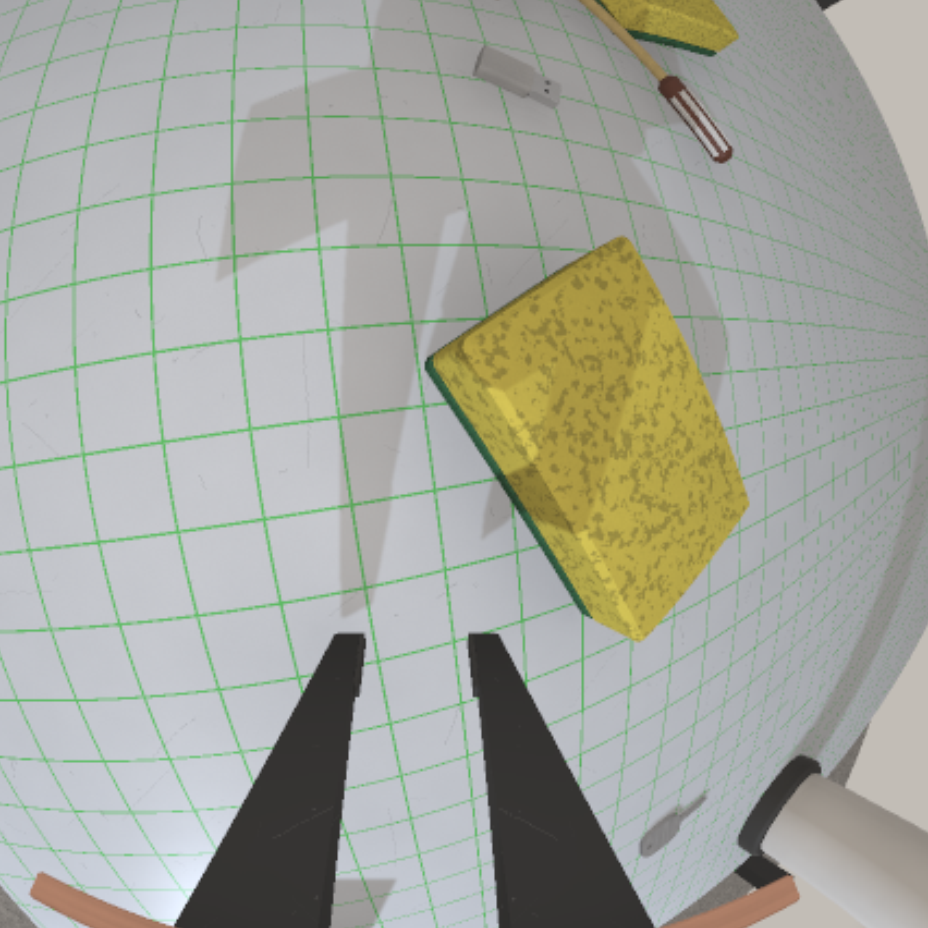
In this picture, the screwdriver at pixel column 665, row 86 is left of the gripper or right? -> Right
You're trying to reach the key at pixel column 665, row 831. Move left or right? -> Right
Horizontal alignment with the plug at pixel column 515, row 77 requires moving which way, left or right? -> Right
